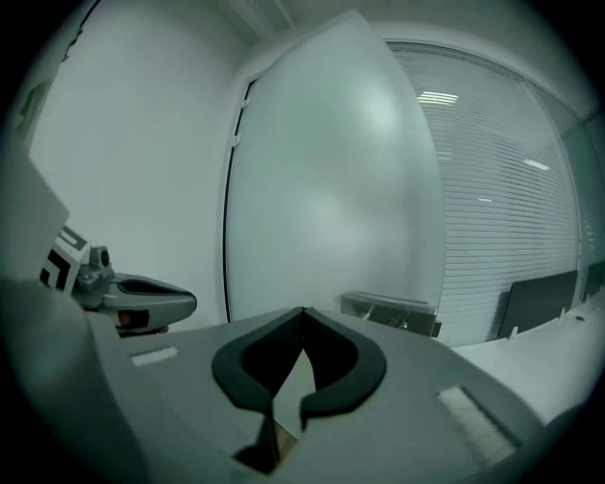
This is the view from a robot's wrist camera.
camera to pixel column 362, row 217 distance pls
Tell me briefly. About 0.483 metres from the camera.
I'm wondering how far pixel column 219, row 283 is from pixel column 241, row 313. Tell me briefly. 0.214 metres or so.
Pixel column 314, row 159 — depth? Tell me briefly. Around 0.547 metres.
